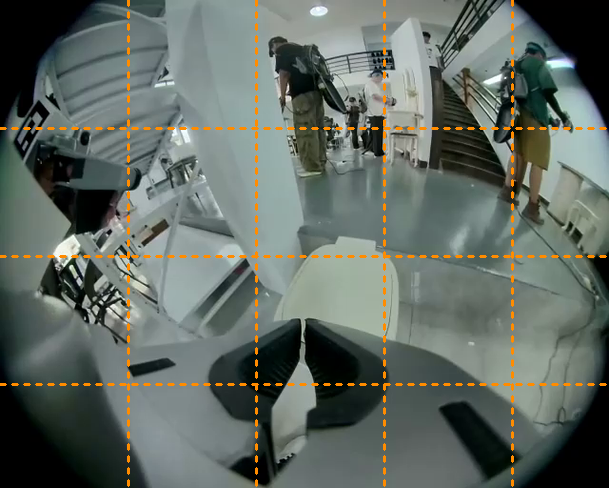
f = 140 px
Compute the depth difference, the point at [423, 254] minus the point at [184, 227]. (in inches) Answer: Around -36.2 inches, I think.
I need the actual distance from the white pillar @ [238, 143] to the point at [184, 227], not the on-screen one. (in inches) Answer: Looks like 62.0 inches.
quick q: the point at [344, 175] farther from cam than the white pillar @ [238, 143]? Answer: yes
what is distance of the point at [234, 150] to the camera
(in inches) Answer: It's roughly 12.6 inches from the lens.
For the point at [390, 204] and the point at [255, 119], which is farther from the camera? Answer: It would be the point at [390, 204].
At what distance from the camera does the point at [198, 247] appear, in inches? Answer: Roughly 37.2 inches from the viewpoint.
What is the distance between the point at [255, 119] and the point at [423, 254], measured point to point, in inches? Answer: Around 27.7 inches, point to point.
